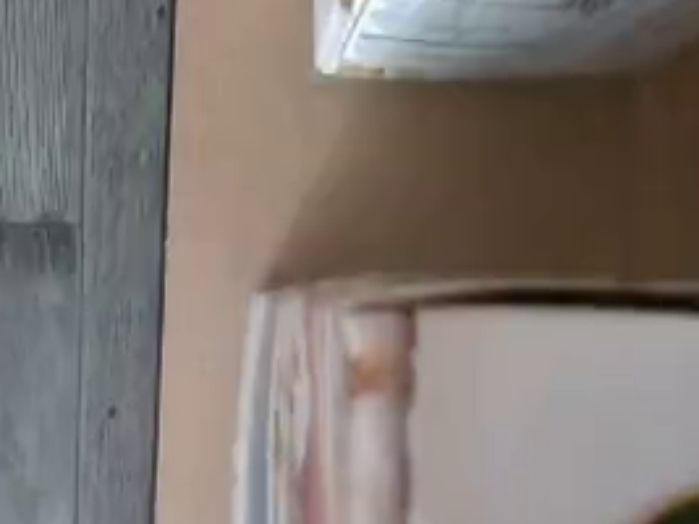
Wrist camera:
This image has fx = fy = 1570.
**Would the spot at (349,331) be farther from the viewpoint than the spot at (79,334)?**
No.

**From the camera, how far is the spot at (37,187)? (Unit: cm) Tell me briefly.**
Approximately 39.1 centimetres.

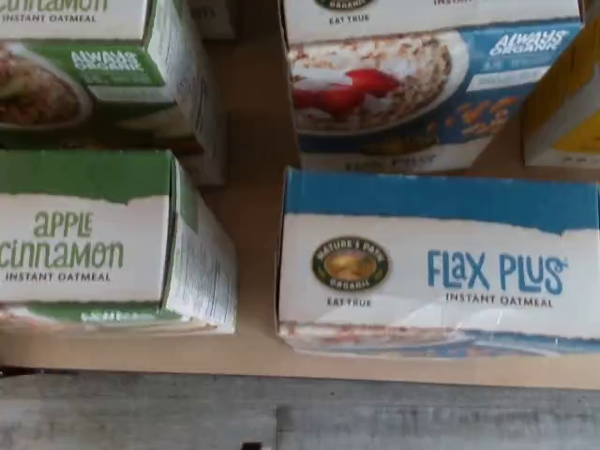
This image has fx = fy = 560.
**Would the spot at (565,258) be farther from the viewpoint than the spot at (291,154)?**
No.

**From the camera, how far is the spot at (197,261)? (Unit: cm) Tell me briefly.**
Approximately 26.6 centimetres.

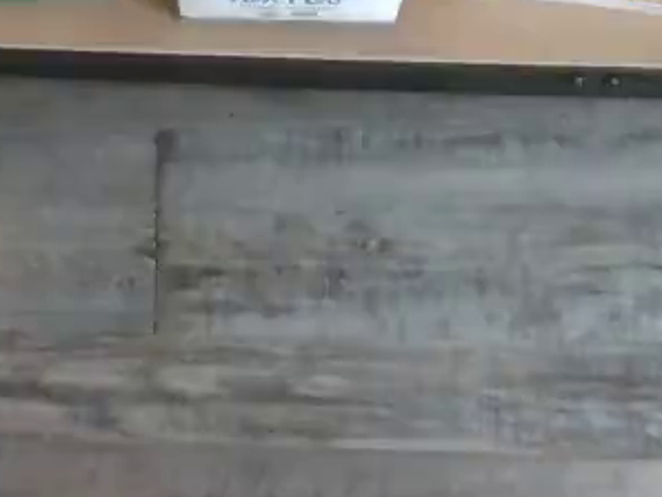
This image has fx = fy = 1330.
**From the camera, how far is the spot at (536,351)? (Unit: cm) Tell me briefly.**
Approximately 84.5 centimetres.

